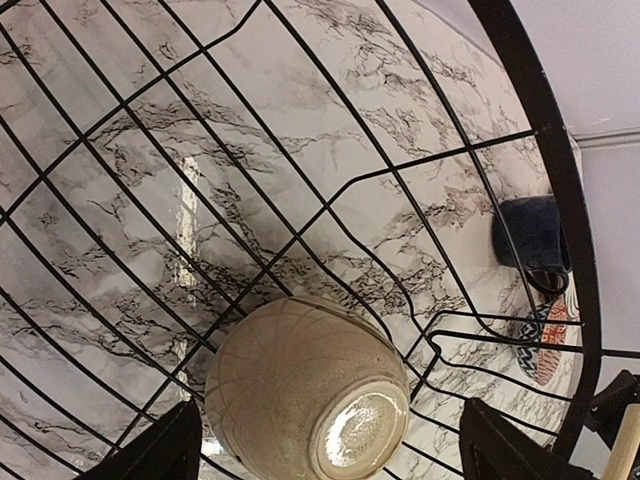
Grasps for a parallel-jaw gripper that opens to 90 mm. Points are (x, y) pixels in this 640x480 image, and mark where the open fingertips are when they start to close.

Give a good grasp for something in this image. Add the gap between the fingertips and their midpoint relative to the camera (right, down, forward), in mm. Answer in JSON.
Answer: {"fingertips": [[115, 289], [146, 255]], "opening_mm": 26, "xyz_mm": [-103, 13, 157]}

